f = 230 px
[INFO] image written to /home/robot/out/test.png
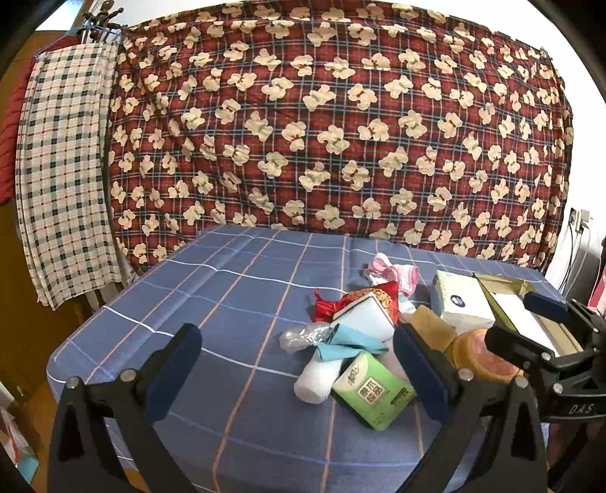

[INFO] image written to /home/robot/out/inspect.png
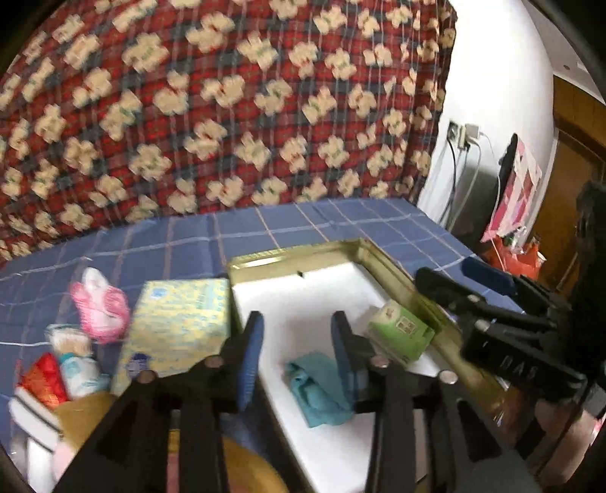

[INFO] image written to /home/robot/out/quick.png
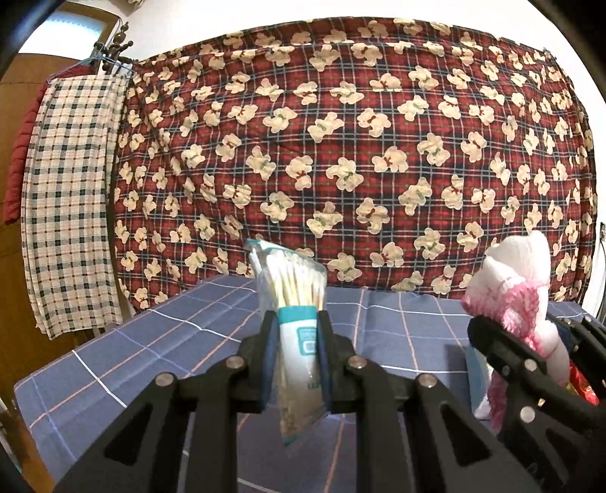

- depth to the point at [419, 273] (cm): 47.1
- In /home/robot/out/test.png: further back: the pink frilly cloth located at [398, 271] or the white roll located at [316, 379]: pink frilly cloth
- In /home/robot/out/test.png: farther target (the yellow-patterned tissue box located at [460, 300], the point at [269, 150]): point at [269, 150]
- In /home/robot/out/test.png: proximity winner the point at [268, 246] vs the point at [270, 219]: point at [268, 246]
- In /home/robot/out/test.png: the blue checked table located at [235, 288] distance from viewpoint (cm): 36.8
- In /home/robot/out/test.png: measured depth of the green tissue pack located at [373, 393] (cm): 17.2
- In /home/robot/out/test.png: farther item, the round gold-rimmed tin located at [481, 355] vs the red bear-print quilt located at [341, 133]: red bear-print quilt
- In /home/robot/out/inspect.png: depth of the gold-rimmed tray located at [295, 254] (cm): 28.7
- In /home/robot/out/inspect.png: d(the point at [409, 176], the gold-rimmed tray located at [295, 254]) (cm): 50.0
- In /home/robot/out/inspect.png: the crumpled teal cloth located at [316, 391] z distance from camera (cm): 17.0
